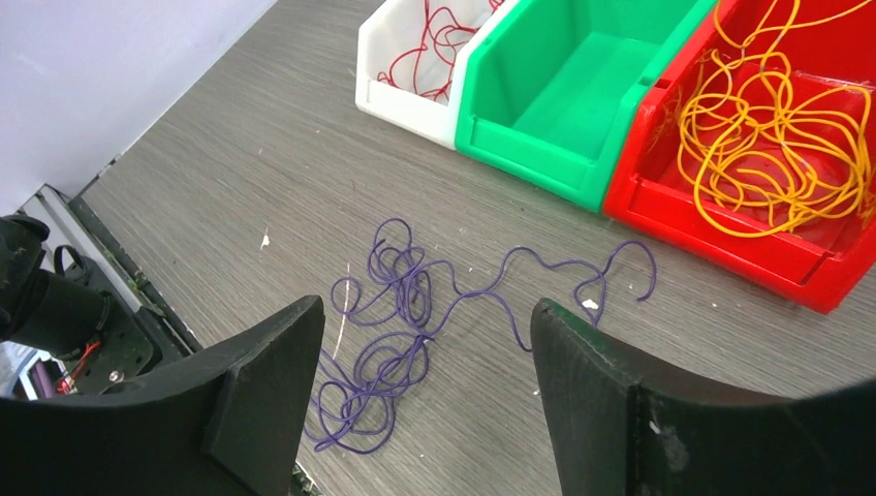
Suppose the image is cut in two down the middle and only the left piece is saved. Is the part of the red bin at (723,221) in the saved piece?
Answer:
No
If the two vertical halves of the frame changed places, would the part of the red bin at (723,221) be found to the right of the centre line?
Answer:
No
